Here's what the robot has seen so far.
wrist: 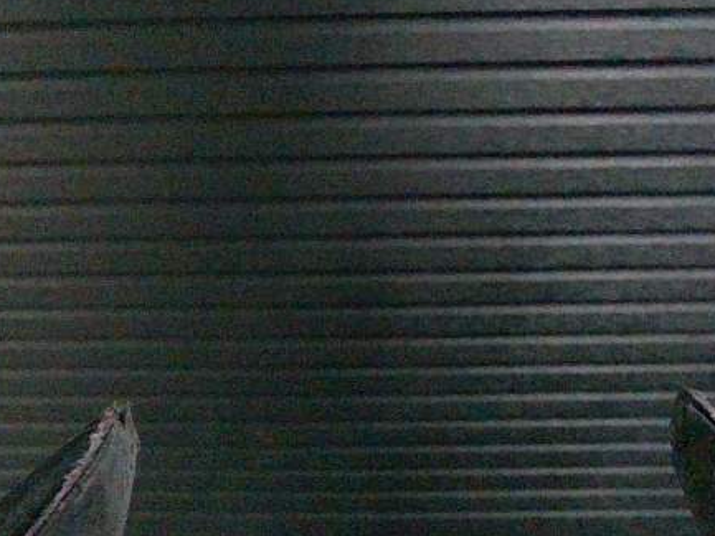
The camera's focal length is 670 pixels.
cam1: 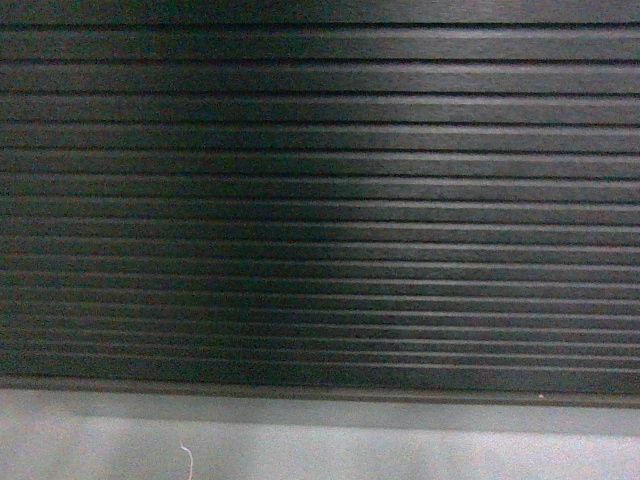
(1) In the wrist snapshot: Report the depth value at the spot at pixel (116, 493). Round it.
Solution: 0.09 m from the camera.
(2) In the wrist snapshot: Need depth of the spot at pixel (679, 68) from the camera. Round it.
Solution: It's 0.32 m away.
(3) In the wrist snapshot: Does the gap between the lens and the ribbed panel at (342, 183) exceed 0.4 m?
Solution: no
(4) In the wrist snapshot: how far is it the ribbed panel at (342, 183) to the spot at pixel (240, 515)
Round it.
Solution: I get 0.26 m.
